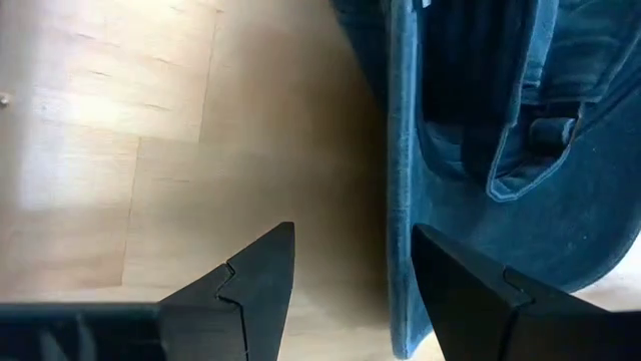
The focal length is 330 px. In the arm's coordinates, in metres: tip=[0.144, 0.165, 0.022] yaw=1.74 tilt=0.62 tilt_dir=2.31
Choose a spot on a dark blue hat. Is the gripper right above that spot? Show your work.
Dark blue hat: pixel (399, 201)
Spot straight below the gripper: (329, 233)
Offset right in the picture ≈ -0.006 m, ignoring height (the point only appears right of the landing spot because of the viewpoint)
Offset up in the picture ≈ 0.015 m
Picture right, in the arm's axes = (cos(yaw), sin(yaw)) = (cos(1.74), sin(1.74)) = (-0.168, 0.986)
Picture up, in the arm's axes = (-sin(yaw), cos(yaw)) = (-0.986, -0.168)
Move = offset right × picture right + offset up × picture up = -0.006 × (-0.168, 0.986) + 0.015 × (-0.986, -0.168) = (-0.014, -0.008) m
Target = tip + move = (0.144, 0.165) + (-0.014, -0.008) = (0.130, 0.157) m
Distance to move = √((-0.014)² + (-0.008)²) = 0.016 m
Lined up (within 0.02 m)? 0.016 < 0.02, so yes
